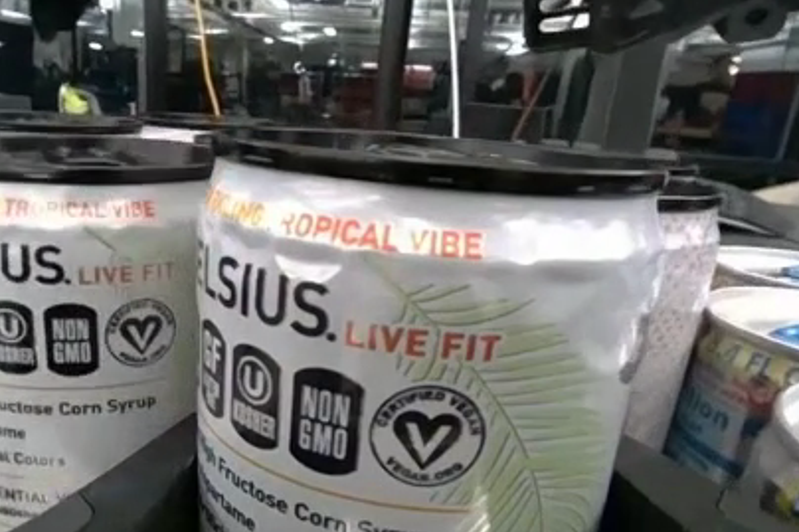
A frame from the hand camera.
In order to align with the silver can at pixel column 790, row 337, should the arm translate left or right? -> Right.
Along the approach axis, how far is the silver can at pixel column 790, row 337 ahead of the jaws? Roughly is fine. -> Roughly 0.01 metres.
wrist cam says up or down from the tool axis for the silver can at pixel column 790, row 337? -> Up.
